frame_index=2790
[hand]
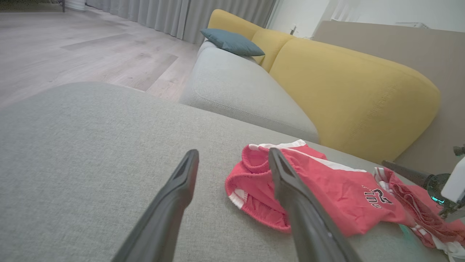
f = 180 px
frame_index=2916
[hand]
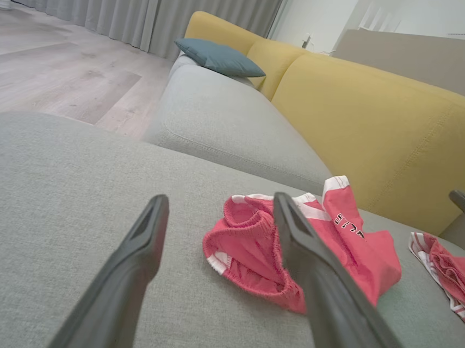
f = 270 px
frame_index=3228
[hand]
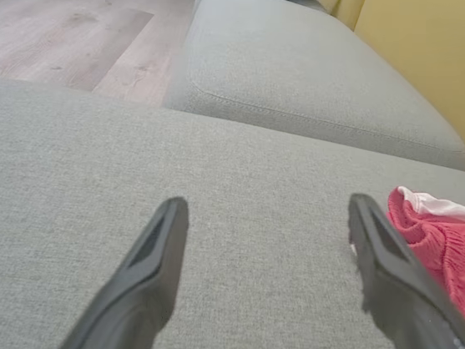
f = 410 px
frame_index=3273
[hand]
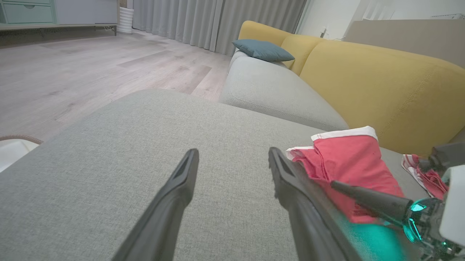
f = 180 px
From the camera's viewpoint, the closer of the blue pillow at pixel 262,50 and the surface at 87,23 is the blue pillow at pixel 262,50.
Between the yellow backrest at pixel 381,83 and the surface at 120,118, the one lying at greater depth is the yellow backrest at pixel 381,83.
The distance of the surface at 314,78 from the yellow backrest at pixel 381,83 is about 64.0 cm.
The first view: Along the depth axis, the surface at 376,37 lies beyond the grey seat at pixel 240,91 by 32.7 cm.
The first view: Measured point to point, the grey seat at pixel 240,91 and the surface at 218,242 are 57.0 cm apart.
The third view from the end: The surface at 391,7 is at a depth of 169.0 cm.
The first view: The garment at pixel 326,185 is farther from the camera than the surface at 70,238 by 13.4 cm.
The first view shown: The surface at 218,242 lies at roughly 17.8 cm from the camera.
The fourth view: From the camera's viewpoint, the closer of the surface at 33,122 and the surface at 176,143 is the surface at 176,143.
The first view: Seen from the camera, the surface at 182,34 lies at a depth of 322.5 cm.
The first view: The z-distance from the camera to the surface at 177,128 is 31.1 cm.
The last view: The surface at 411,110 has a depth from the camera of 58.7 cm.
